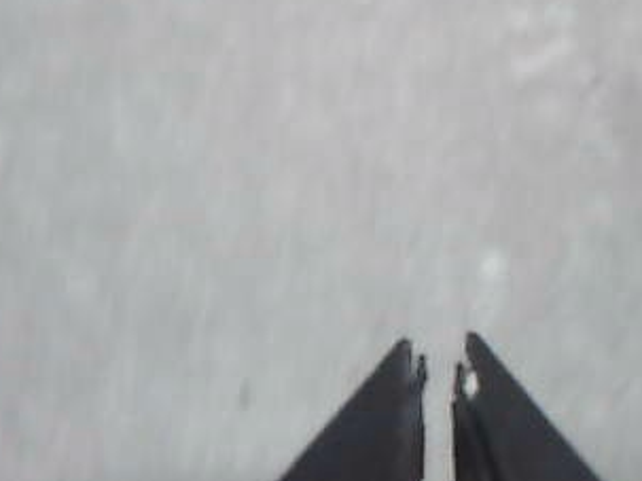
Say the depth of the point at <295, 397>. I need it in millimetres. Number only.
265
Is the point at <471, 253> out past 100 mm from the camera?
yes
I'd like the distance from the camera to the point at <49, 212>. I need it in millimetres. Number only.
306
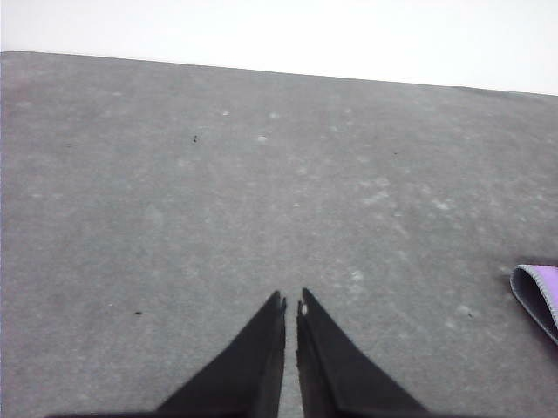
Say the depth of the point at <15, 108>. I need it in millimetres. Number only.
467
Is the point at <430, 225> out past 200 mm from the camera?
yes
I'd like the distance from the camera to the point at <527, 379>. I need it in millimetres. Number only.
241
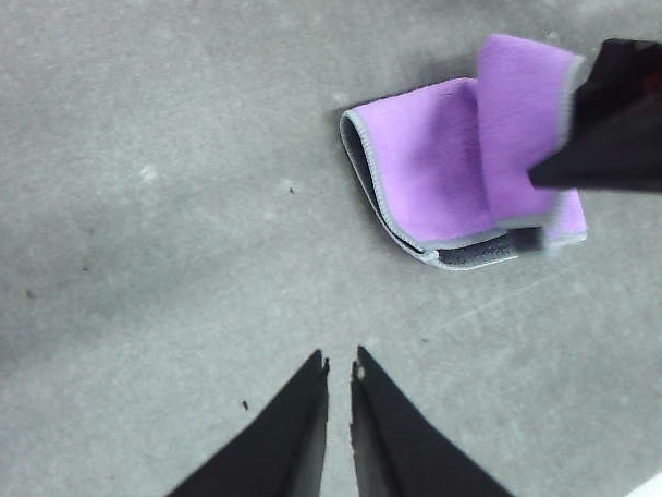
Say the depth of the point at <585, 35>. I need it in millimetres. Number only.
373
Is the point at <1, 412> out past 120 mm from the camera?
yes
I'd like the distance from the camera to the point at <154, 74>. I need it in millimetres. Number only.
291
